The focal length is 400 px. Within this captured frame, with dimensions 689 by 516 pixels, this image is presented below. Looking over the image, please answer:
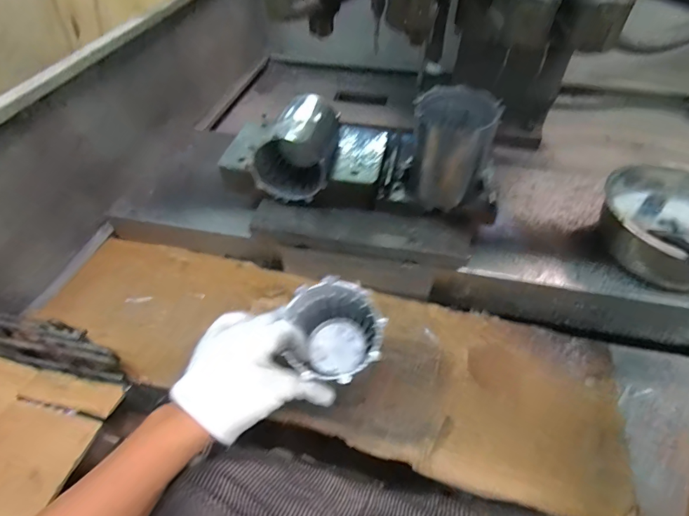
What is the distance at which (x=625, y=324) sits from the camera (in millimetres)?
542

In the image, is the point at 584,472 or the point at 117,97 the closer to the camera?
the point at 584,472

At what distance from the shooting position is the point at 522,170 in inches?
26.95

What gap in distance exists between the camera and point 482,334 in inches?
20.50

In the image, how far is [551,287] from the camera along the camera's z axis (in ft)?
1.708

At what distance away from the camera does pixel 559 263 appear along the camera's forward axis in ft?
1.775

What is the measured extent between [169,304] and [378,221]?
315 millimetres

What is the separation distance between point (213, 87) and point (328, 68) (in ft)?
1.474

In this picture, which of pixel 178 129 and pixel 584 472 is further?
pixel 178 129

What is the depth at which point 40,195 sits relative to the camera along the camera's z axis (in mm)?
602

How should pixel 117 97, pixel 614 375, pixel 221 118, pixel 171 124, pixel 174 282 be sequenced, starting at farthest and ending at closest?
pixel 221 118, pixel 171 124, pixel 117 97, pixel 174 282, pixel 614 375

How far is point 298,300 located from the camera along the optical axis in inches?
15.36

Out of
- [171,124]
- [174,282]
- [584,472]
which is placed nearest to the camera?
[584,472]

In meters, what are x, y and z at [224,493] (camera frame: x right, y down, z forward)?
(-0.174, 0.344, 0.587)

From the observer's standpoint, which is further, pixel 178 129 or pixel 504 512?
pixel 504 512

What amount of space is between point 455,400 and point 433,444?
5.8 centimetres

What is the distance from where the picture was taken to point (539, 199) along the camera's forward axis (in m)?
0.632

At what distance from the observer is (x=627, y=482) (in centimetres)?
40.0

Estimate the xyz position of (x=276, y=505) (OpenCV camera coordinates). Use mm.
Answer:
(-103, 377, 612)

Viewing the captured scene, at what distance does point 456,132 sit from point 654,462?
411 mm

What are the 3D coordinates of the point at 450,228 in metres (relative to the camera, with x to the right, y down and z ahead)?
(0.136, -0.037, 0.513)

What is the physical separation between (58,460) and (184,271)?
0.270 meters

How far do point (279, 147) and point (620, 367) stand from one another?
0.513m
